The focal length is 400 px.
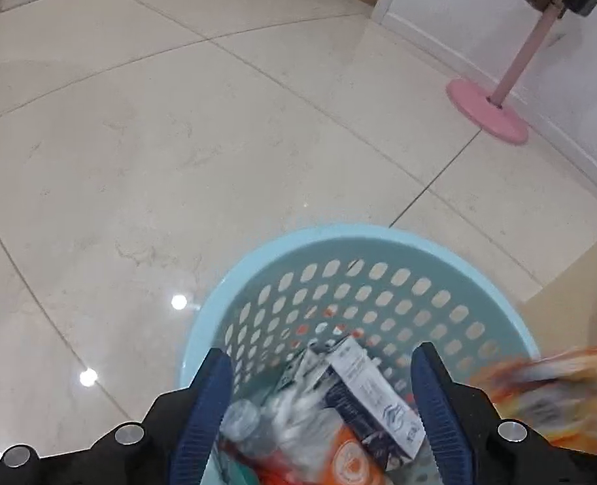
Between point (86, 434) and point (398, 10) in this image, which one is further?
point (398, 10)

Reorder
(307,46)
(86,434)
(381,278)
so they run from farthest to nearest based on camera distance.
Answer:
(307,46) → (86,434) → (381,278)

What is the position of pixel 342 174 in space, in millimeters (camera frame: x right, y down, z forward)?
(99, -154, 895)

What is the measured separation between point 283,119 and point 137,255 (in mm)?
518

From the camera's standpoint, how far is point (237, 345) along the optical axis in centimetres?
30.6

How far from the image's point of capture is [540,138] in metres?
1.43

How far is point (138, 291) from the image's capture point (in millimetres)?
597

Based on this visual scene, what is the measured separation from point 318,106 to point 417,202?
0.38m

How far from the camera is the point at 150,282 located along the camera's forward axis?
0.61 metres

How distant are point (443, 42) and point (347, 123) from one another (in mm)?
942

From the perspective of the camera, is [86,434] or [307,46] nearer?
[86,434]

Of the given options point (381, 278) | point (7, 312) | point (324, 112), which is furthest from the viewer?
point (324, 112)

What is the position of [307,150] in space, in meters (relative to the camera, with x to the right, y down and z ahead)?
(0.018, -0.214, 0.915)

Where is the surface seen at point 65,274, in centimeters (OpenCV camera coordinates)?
(-38.0, 4.9, 57.6)

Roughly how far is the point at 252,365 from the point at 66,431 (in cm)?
31.0

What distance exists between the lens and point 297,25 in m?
1.39

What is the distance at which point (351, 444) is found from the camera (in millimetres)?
332

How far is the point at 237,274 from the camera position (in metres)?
0.26

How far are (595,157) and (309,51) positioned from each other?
1.26m

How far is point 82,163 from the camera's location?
2.364 feet

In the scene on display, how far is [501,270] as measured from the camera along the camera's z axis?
2.792 ft

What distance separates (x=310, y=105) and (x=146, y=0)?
0.86 m

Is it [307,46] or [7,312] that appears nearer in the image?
[7,312]
